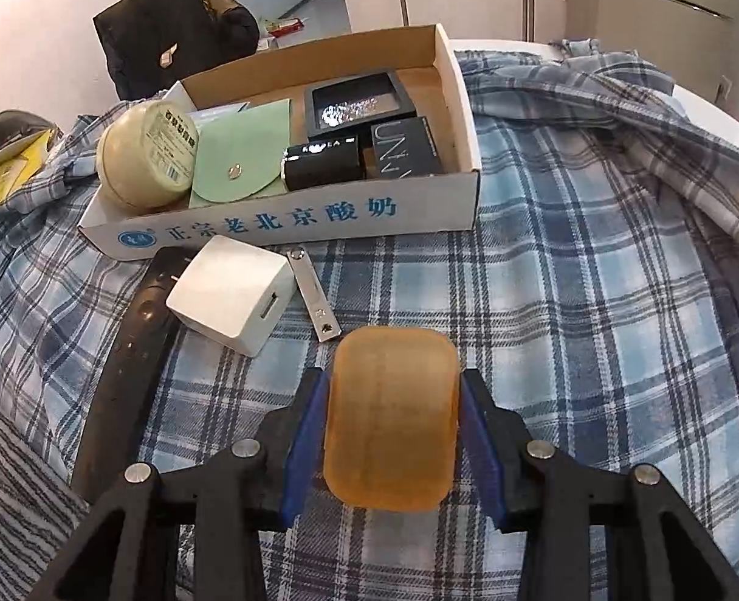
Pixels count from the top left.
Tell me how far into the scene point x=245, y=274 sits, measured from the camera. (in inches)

Approx. 6.3in.

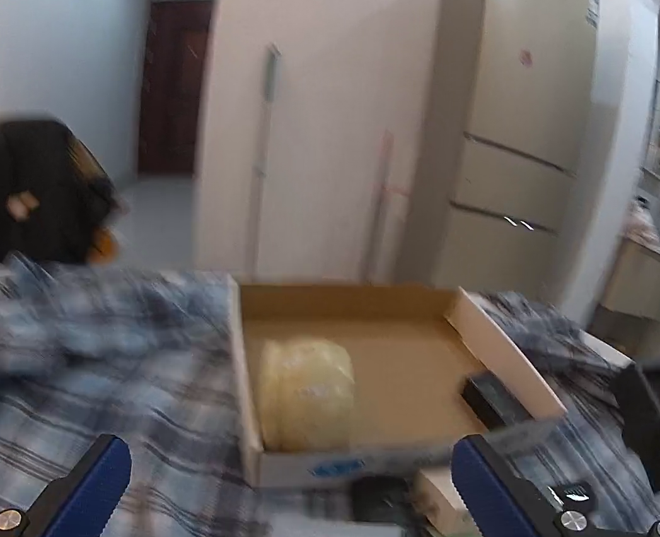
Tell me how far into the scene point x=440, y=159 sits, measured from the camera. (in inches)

Approx. 56.4in.

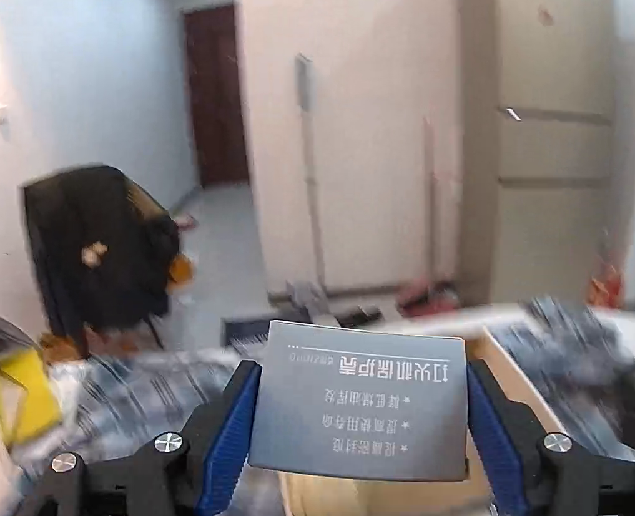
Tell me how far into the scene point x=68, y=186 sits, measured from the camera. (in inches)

Approx. 47.8in.

